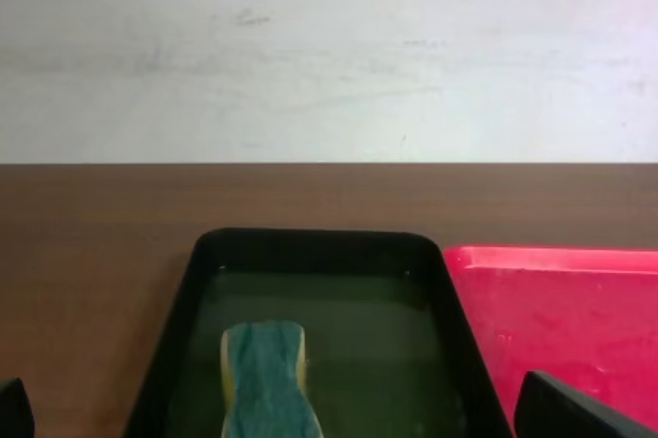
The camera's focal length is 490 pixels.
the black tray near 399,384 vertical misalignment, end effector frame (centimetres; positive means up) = -15.3
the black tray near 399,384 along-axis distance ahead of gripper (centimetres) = 16.4
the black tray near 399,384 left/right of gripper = right
